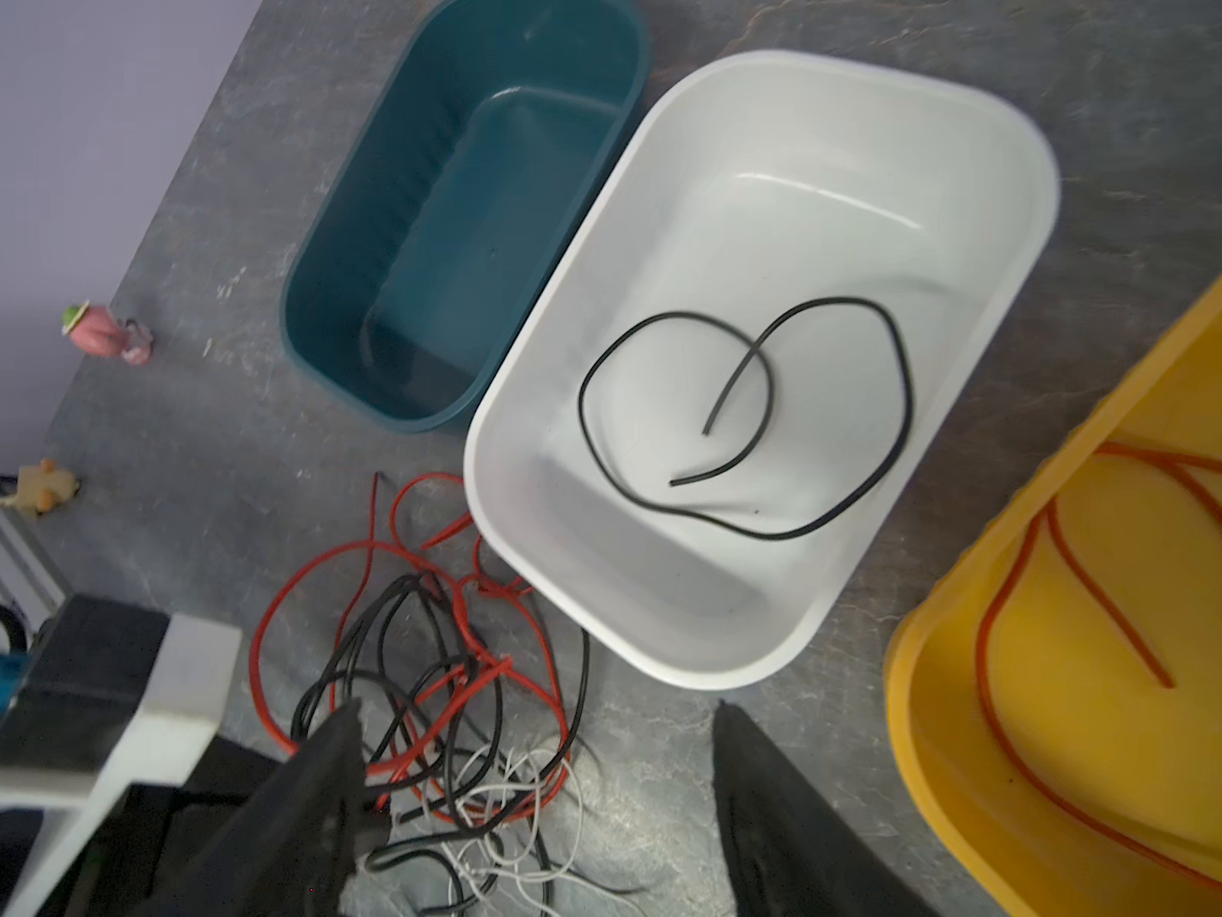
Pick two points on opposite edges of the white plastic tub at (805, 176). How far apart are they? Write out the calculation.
True size ≈ 24.5 cm
Edges: (584, 626), (907, 74)
Apparent size = √((907 − 584)² + (626 − 74)²) = 640 px
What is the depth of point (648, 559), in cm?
26.6
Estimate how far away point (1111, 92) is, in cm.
23.4
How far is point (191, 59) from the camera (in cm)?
52.2
